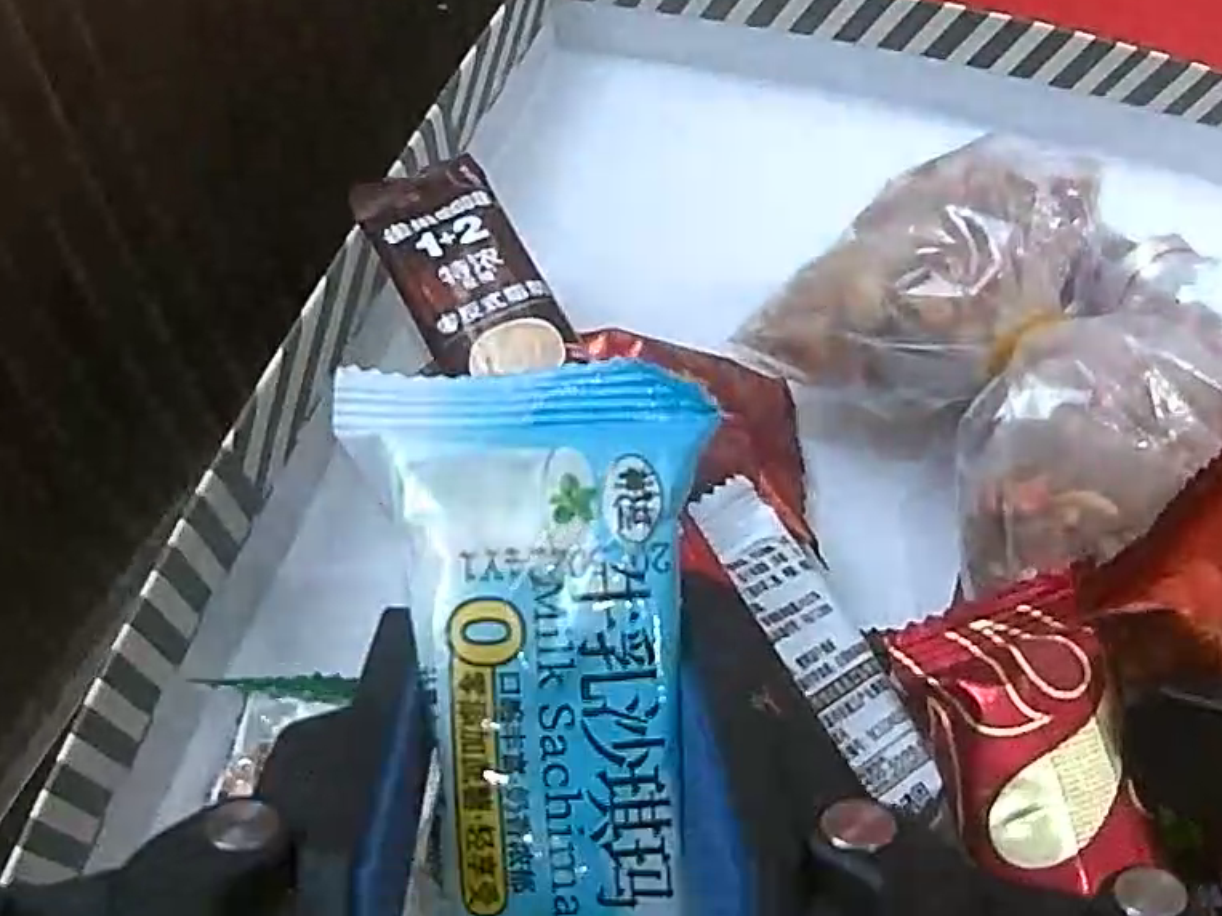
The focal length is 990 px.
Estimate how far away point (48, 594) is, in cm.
35.3
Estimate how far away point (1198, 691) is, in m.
0.095
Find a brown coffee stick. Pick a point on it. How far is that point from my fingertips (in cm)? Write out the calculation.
Where the fingertips would meet: at (540, 639), depth: about 13.1 cm
Brown coffee stick: at (470, 281), depth: about 17.0 cm
Ahead = object depth - fingertip depth = 17.0 - 13.1 = 3.9 cm
Right of the fingertips: about -1.2 cm
Down from the fingertips: about -5.3 cm
Distance = sqrt(ahead^2 + right^2 + down^2) = sqrt(3.9^2 + (-1.2)^2 + (-5.3)^2) = 6.7 cm
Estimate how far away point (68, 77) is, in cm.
29.6
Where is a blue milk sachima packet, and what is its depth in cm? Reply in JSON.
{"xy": [548, 692], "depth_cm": 10.4}
